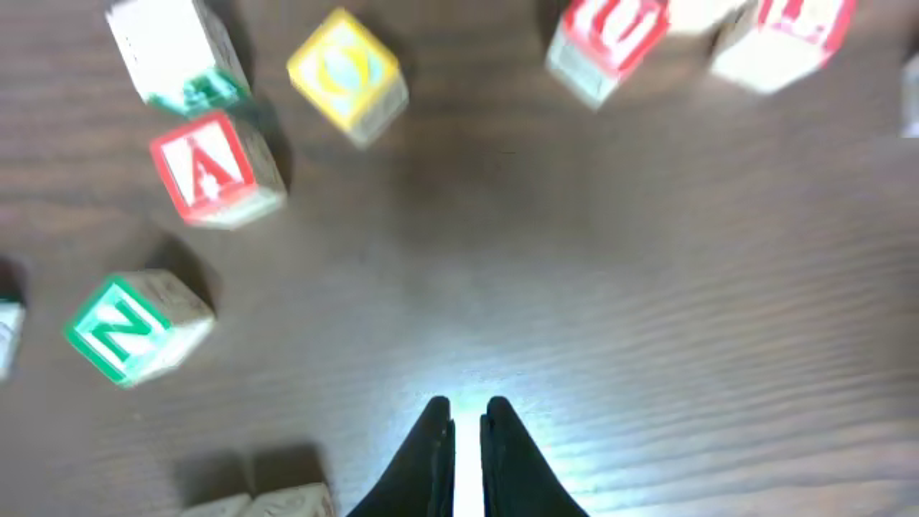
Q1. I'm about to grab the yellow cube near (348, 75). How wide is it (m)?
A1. 0.043 m

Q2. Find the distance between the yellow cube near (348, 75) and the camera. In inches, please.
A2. 6.4 in

